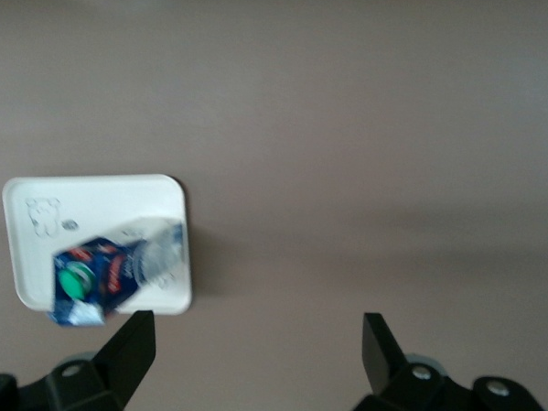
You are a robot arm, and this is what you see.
how far the green cap at (77, 278) from gripper fingers
Report lengths in m.
Answer:
0.288 meters.
